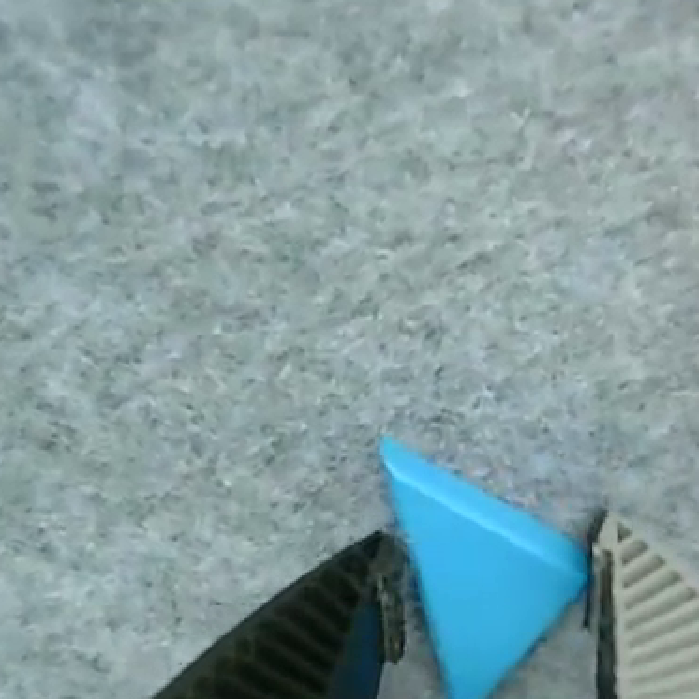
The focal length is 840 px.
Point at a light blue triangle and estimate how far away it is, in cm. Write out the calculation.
Pixel: (499, 574)
Edge pixels: (418, 581), (568, 539)
Apparent size = sqrt((568 - 418)**2 + (581 - 539)**2) = 156 px
Physical size ~ 2.2 cm
Distance = focal length * physical size / apparent size = 840 * 2.2 / 156 = 11.8 cm
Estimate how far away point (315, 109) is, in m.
0.103
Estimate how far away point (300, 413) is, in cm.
11.9
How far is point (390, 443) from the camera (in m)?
0.120
